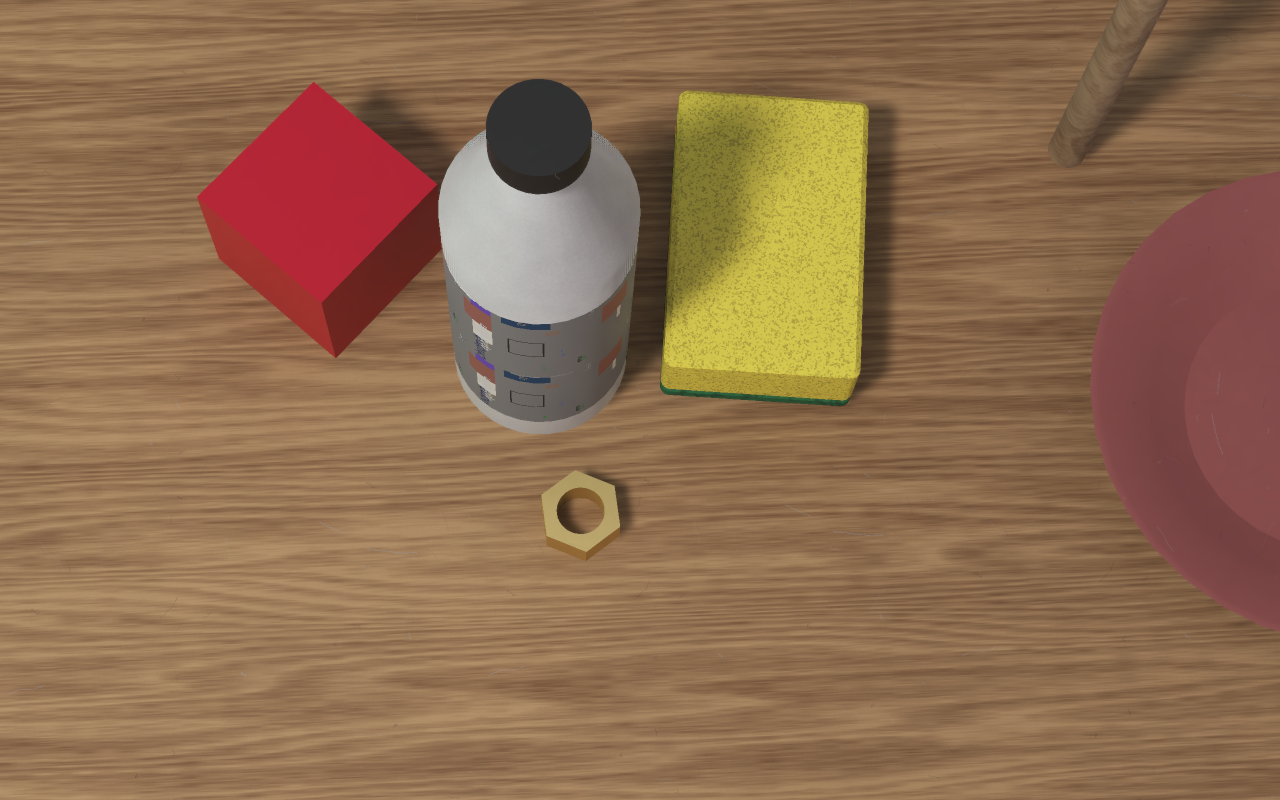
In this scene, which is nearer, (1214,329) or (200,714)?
(200,714)

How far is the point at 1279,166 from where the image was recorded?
0.890 m

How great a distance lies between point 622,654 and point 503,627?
0.042 m

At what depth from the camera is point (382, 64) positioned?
889mm

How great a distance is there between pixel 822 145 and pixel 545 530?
0.553 feet

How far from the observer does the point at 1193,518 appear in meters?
0.834

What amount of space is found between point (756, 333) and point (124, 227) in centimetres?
23.5

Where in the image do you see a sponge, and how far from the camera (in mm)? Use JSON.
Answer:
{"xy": [765, 249], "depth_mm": 835}

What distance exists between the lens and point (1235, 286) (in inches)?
34.12

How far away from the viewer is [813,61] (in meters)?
0.896

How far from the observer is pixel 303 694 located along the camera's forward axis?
815mm

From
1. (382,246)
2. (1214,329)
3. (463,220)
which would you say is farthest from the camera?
(1214,329)

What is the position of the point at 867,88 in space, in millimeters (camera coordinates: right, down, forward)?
(85, -117, 893)

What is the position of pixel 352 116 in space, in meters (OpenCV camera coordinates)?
(-0.099, -0.098, 0.819)

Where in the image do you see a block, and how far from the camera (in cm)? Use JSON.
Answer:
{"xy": [323, 219], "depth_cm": 80.7}

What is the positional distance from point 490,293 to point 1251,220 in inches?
12.00

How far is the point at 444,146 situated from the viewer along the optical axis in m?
0.880

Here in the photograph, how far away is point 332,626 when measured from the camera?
0.823 metres

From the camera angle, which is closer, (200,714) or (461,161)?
(461,161)
